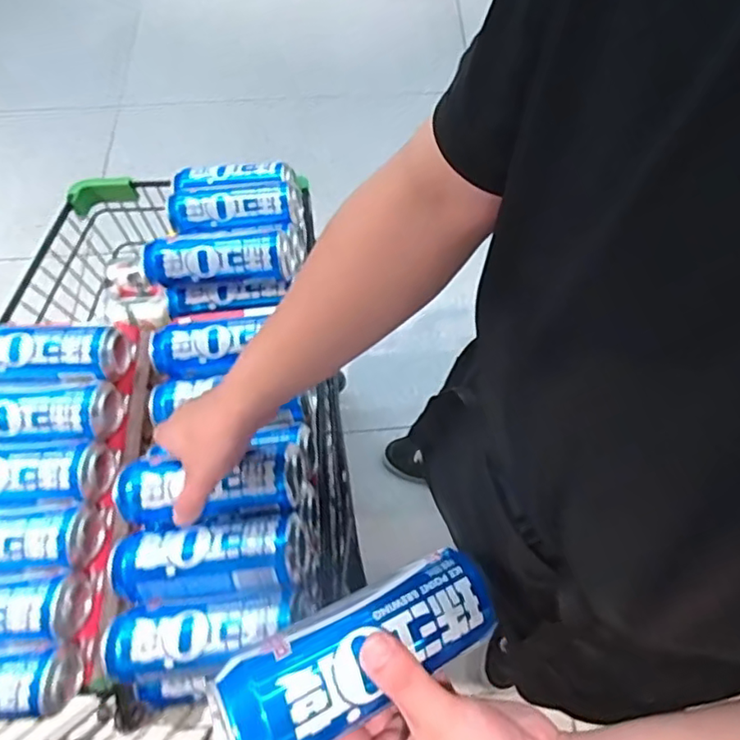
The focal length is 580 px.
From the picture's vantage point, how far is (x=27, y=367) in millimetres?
714

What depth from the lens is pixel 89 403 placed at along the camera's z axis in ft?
2.299

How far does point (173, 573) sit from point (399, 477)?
90.4 centimetres

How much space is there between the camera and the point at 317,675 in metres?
0.329

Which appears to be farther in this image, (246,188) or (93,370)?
(246,188)

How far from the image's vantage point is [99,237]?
103.1 cm

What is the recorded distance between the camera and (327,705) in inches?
12.75

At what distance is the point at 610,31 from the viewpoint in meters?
0.211

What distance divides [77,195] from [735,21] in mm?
956

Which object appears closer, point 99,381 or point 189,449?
point 189,449

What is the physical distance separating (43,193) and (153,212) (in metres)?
1.257

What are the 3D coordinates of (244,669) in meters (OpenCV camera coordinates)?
(-0.063, 0.157, 0.336)

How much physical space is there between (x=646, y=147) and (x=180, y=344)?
576 mm

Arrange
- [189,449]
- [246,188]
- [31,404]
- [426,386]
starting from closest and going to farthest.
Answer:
[189,449], [31,404], [246,188], [426,386]

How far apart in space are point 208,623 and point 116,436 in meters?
0.271

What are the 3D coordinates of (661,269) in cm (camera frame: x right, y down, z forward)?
(12.4, -4.3, 22.9)

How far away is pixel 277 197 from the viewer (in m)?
0.808

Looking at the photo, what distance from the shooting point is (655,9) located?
19.4 centimetres

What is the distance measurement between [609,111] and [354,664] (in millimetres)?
310

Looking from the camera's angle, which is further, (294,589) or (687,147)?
(294,589)

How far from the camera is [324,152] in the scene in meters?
2.092

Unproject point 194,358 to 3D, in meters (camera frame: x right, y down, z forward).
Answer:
(-0.189, -0.015, 0.689)

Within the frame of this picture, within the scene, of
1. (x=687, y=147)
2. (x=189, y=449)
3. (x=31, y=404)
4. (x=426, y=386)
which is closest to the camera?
(x=687, y=147)
